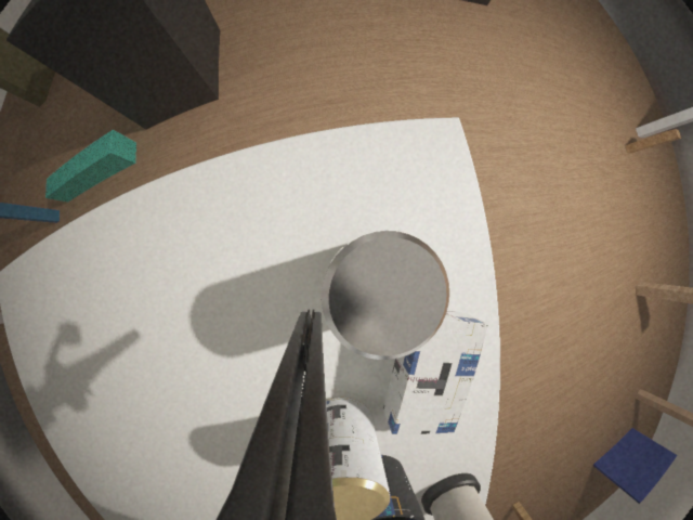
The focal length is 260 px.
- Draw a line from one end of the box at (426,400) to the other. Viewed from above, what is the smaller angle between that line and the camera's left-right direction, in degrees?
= 81
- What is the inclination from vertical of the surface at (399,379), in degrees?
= 0
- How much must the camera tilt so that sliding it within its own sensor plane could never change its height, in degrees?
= 3
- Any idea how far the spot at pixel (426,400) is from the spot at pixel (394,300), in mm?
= 130
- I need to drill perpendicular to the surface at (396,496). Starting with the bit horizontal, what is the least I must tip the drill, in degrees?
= 3
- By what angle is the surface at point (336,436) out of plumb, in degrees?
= 0
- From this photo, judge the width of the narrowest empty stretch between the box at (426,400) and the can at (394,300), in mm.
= 11
